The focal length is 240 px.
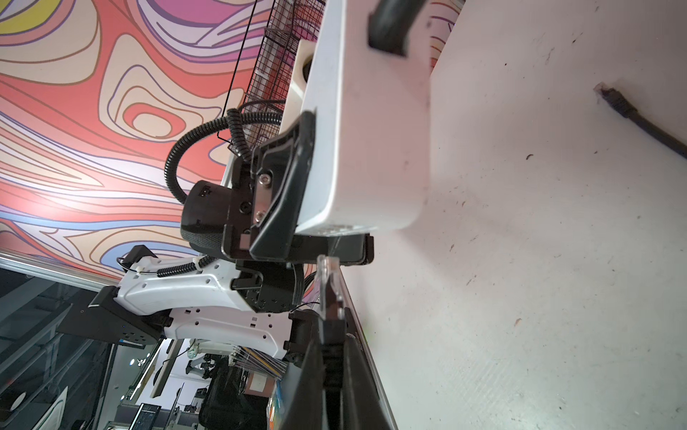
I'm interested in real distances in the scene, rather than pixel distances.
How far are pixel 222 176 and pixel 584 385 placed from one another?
27.69 inches

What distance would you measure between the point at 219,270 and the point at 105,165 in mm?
558

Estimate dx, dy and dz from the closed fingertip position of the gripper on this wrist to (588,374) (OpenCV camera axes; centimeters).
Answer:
(20.4, 6.6, 9.3)

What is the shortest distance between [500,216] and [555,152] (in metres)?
0.083

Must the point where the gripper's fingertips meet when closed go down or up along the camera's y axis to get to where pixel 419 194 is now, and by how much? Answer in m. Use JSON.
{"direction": "up", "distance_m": 0.055}

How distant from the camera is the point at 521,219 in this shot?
0.897ft

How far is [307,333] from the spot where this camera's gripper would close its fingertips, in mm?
371

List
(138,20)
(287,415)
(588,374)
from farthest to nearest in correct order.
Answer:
1. (138,20)
2. (588,374)
3. (287,415)

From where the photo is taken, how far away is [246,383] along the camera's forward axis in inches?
34.04

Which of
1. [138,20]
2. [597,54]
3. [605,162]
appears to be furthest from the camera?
[138,20]

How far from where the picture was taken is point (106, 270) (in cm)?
67.7

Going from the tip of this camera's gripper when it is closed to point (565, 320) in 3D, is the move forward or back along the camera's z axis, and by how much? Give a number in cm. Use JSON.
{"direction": "forward", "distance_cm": 11.6}

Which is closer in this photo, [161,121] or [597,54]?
[597,54]

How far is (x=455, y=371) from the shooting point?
285mm

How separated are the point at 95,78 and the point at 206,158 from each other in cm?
26.9

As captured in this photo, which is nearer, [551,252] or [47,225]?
[551,252]

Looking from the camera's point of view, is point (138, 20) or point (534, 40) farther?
point (138, 20)

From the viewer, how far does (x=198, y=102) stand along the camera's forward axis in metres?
0.584

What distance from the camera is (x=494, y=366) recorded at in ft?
0.818

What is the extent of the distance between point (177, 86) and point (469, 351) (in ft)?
2.414

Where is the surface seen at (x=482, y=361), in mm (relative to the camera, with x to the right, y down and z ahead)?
(167, 150, 261)

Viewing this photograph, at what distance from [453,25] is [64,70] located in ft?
3.015

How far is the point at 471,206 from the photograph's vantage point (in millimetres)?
345

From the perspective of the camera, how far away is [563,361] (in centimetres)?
20.3

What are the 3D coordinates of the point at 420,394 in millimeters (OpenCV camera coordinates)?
(121, 223, 318)

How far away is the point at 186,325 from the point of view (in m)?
0.355

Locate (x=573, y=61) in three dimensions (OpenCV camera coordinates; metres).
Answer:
(0.285, -0.167, 0.280)
